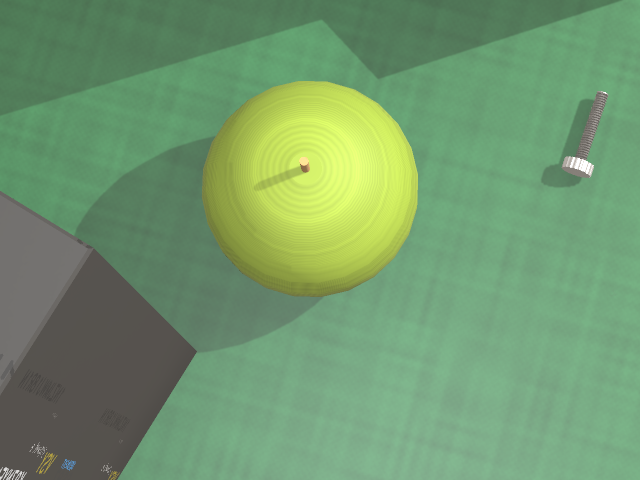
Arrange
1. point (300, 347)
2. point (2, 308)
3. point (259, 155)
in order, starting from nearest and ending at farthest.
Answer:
point (2, 308) < point (259, 155) < point (300, 347)

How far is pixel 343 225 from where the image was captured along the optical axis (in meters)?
0.53

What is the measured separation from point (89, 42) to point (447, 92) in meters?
0.12

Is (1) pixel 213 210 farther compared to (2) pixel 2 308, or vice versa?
(1) pixel 213 210

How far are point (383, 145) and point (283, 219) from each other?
3.7 cm

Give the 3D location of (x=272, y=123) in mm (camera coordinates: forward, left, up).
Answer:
(535, 14, 34)

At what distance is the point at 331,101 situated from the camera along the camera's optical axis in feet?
1.77

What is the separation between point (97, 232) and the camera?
590mm

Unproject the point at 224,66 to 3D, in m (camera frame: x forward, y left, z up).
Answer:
(0.597, 0.031, 0.056)

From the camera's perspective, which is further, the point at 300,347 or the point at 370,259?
the point at 300,347

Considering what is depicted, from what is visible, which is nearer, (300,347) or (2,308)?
(2,308)

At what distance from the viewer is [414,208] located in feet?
1.81

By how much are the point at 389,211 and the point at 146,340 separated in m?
0.09

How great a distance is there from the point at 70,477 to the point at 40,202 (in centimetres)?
12.1

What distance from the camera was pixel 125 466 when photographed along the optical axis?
57.7cm

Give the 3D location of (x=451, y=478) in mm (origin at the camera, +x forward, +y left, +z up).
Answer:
(572, -41, -74)

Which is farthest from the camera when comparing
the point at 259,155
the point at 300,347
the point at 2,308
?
the point at 300,347

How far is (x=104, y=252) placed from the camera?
58.8 cm

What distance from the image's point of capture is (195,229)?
0.59 m

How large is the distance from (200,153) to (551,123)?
11.3 cm

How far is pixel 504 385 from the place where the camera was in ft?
1.89

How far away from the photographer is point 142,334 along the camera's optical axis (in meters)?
0.48

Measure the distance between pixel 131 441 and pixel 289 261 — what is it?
0.254 feet
